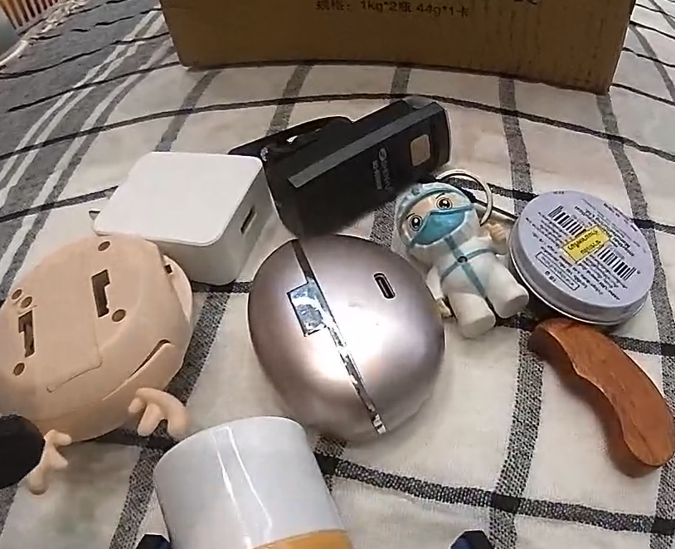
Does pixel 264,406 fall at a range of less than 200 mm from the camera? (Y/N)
Y.
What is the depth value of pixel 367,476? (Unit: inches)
5.0 in.
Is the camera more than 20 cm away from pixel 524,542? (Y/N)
N.
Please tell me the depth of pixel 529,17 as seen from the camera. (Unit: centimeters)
20.9 cm.
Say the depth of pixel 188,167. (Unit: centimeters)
18.0 cm.
